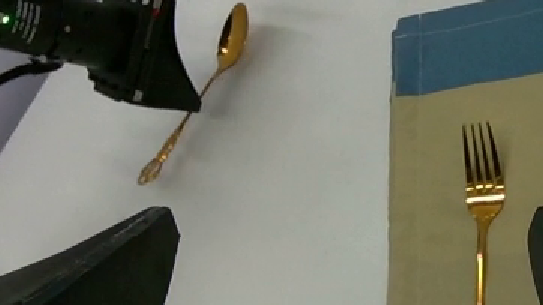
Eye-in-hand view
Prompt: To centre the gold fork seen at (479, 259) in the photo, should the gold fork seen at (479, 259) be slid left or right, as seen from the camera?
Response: left

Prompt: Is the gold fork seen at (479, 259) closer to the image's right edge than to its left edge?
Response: yes

